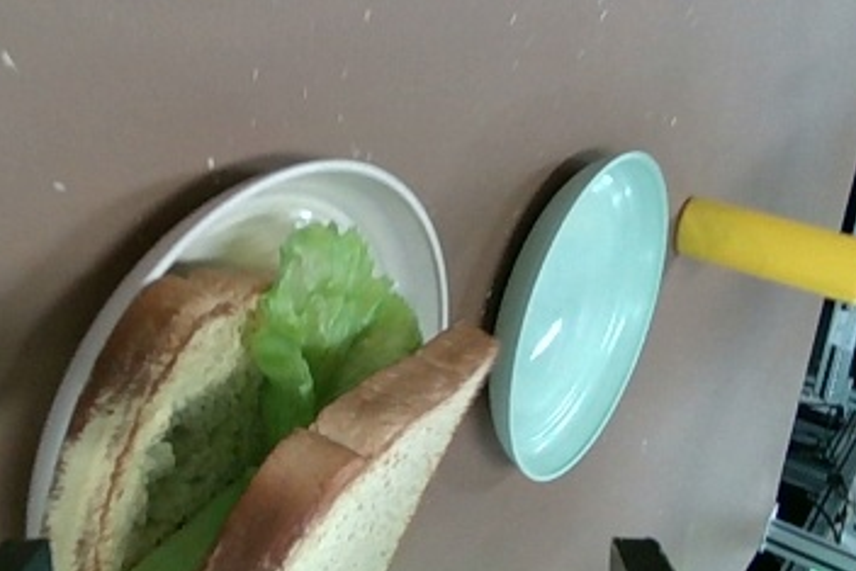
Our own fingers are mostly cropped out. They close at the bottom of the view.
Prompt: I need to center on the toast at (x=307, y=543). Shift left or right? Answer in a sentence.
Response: Measured against the claw, the toast at (x=307, y=543) lies left.

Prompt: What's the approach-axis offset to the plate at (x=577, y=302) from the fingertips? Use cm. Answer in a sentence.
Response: Depth-wise, along the approach, the plate at (x=577, y=302) lies in front of the fingers by 39.6 centimeters.

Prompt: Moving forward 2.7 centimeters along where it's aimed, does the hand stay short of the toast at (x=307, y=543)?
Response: yes

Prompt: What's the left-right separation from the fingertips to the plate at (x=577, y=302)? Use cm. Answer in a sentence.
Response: The horizontal offset in the image from the tool tip to the plate at (x=577, y=302) is 11.8 centimeters right.

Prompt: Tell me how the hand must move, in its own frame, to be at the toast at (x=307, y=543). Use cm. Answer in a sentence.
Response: In the tool frame, the offset from the fingertips to the toast at (x=307, y=543) is 1.0 centimeters left, 2.2 centimeters down and 5.4 centimeters forward.

